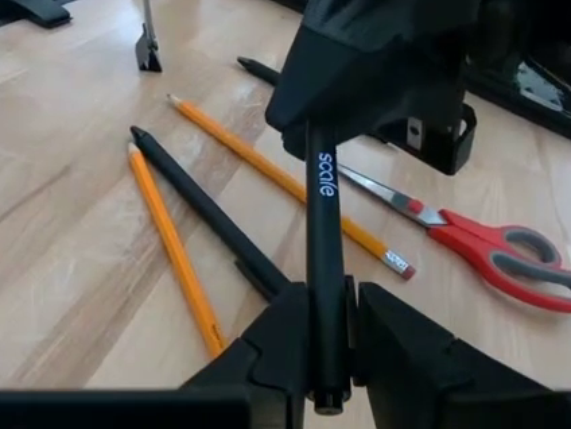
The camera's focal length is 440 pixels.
The camera sees pixel 222,309 at a depth of 18.8 centimeters.
Straight-line distance, pixel 497,290 to the red-handled scissors seen at 488,244: 2.9 centimeters.
From where the picture was taken, the red-handled scissors seen at 488,244 is about 26.6 centimeters away.
In terms of distance to the camera, between pixel 426,225 and pixel 385,346 the larger belongs to pixel 426,225.
Pixel 426,225 lies at a distance from pixel 6,190 of about 22.8 centimeters.
The vector from pixel 524,323 to pixel 222,309 has a length of 17.2 centimeters.
The distance of pixel 3,203 from pixel 385,346 is about 18.4 centimeters.
